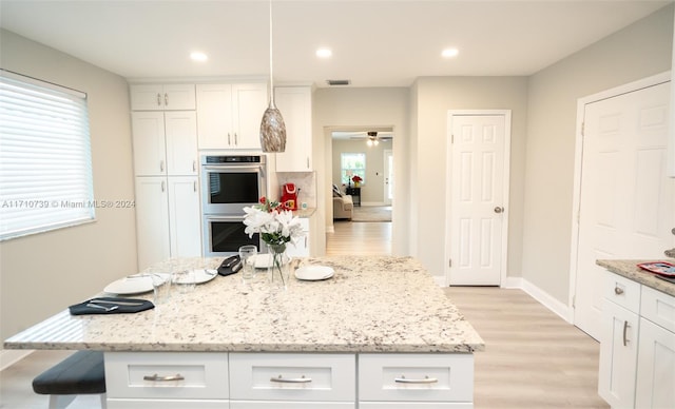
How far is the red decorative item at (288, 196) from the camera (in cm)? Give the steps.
Endpoints: (290, 182), (290, 210)
Real size ≈ 35.4 cm
Size in pixels = 210 - 182 = 28 px
Focal length ≈ 350 px
Distance from the camera = focal length · real size / size in pixels = 350 · 35.4 / 28 = 442.5 cm
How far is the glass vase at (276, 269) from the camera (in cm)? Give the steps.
Endpoints: (277, 244), (279, 290)
Real size ≈ 22.8 cm
Size in pixels = √((279 - 277)² + (290 - 244)²) = 46 px
Distance from the camera = focal length · real size / size in pixels = 350 · 22.8 / 46 = 173.5 cm
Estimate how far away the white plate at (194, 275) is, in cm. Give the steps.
Endpoints: (172, 277), (217, 275)
Real size ≈ 22.5 cm
Size in pixels = √((217 - 172)² + (277 - 275)²) = 45 px
Distance from the camera = focal length · real size / size in pixels = 350 · 22.5 / 45 = 175.0 cm
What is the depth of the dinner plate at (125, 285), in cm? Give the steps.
Endpoints: (103, 288), (153, 285)
Real size ≈ 22.7 cm
Size in pixels = √((153 - 103)² + (288 - 285)²) = 50 px
Distance from the camera = focal length · real size / size in pixels = 350 · 22.7 / 50 = 158.9 cm
